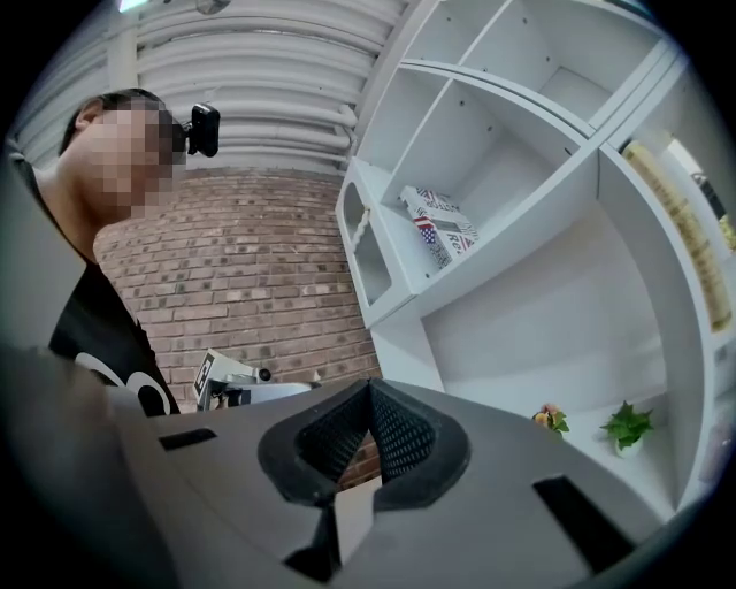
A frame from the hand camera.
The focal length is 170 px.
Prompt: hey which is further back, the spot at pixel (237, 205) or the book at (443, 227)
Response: The spot at pixel (237, 205).

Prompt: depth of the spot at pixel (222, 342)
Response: 50.3 centimetres.

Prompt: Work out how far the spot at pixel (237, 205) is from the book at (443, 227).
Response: 103.0 centimetres.

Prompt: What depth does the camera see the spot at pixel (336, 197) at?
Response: 106.9 centimetres.

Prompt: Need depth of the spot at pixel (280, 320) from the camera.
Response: 62.4 centimetres.

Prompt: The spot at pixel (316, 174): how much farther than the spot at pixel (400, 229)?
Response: 64.6 centimetres.

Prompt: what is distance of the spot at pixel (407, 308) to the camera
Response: 48.8 centimetres.

